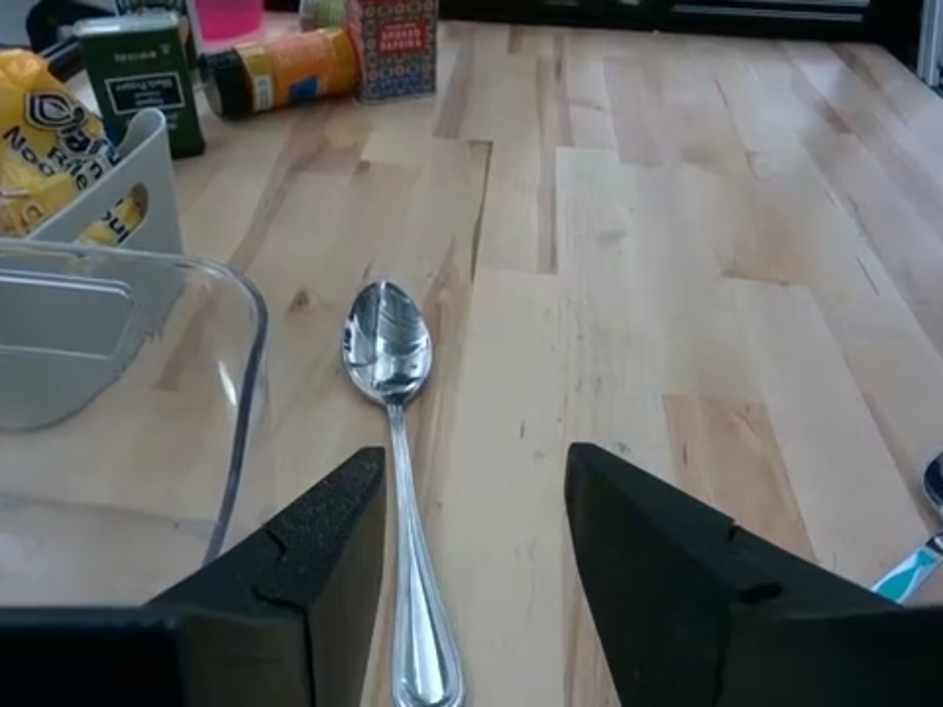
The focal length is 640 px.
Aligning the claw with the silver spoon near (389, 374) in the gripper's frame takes 23 millimeters to the left and 40 millimeters down.
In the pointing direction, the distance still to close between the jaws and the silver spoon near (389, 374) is 149 millimeters.
